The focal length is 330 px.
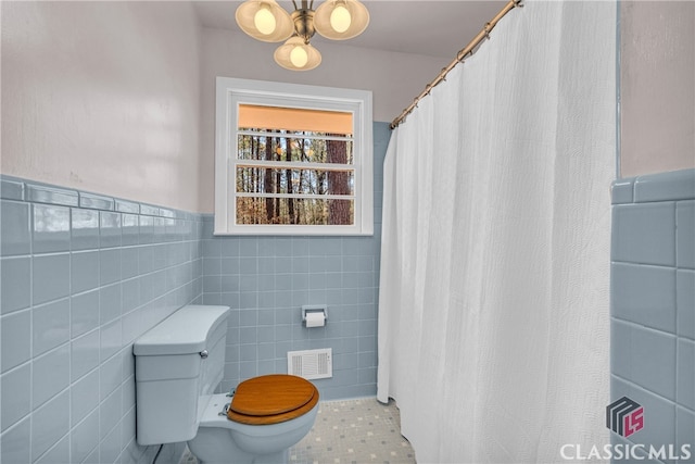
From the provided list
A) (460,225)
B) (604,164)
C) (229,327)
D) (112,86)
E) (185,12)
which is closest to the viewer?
(604,164)

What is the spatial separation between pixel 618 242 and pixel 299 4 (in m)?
1.99

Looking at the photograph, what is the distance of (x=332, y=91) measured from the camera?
2.27m

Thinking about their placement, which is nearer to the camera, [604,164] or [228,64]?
[604,164]

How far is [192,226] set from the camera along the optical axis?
6.20 feet

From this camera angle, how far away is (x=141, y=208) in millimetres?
1196

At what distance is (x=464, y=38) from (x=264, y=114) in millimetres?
1459

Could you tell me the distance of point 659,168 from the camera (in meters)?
0.54

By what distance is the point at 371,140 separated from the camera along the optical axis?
91.5 inches

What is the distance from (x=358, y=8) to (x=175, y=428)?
5.32 feet

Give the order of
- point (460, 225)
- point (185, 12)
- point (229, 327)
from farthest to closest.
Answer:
point (229, 327) → point (185, 12) → point (460, 225)

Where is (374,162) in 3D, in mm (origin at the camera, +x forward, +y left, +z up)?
(2344, -189, 494)

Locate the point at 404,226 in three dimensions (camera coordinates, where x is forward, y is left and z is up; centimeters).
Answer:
(194, -34, 3)

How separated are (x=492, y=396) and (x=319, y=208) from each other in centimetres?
163

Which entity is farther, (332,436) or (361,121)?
(361,121)

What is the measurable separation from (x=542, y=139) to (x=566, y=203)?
0.69ft

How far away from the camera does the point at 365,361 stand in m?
2.31

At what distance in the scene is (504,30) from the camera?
103cm

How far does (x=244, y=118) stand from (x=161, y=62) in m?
0.85

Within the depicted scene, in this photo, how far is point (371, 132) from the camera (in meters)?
2.33

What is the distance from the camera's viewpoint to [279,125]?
230cm

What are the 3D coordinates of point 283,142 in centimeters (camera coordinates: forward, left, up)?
(232, 45, 63)
